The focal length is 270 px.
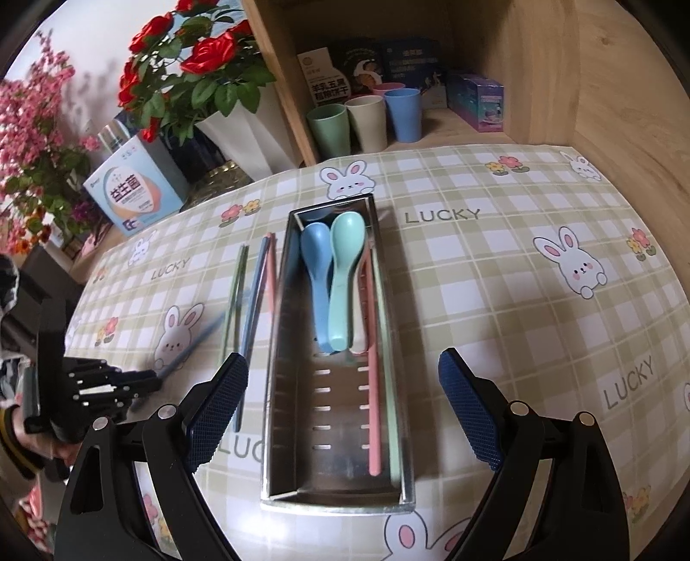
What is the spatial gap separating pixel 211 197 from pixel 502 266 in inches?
22.74

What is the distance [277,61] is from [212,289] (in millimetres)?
330

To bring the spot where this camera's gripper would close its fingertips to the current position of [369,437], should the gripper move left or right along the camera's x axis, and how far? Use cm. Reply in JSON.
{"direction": "right", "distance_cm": 2.0}

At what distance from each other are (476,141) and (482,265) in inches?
13.68

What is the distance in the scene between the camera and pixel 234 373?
0.098m

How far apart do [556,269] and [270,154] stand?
45.9cm

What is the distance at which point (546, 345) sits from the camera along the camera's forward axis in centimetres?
17.0

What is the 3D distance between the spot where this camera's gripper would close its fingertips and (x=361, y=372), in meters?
0.084

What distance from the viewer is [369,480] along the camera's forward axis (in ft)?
0.501

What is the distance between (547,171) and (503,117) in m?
0.204

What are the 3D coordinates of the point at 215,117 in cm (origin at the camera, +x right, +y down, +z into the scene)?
(-19.7, -26.7, 32.4)

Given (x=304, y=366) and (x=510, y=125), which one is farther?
(x=510, y=125)

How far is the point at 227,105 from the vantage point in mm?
272

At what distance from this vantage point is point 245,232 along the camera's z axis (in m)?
0.361

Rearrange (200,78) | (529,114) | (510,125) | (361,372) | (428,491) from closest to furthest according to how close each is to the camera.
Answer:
(428,491), (361,372), (200,78), (529,114), (510,125)

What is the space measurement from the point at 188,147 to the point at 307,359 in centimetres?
65.5

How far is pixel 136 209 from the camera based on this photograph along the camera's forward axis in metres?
0.536

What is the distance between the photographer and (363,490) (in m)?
0.149

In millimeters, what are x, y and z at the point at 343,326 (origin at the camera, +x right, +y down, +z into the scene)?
(2, 30, 200)

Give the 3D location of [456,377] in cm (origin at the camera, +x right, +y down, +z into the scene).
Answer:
(4.5, 3.5, 9.3)

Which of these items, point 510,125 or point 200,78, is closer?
point 200,78

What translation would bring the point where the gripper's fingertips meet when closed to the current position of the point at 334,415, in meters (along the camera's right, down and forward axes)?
(-0.006, 0.063, 0.060)

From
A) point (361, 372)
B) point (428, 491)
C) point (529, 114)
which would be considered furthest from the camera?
point (529, 114)

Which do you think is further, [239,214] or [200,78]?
[239,214]

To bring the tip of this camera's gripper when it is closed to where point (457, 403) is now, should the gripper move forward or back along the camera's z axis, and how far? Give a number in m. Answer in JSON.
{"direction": "back", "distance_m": 0.040}

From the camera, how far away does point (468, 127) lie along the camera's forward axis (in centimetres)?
46.1

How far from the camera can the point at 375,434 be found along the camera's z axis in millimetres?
168
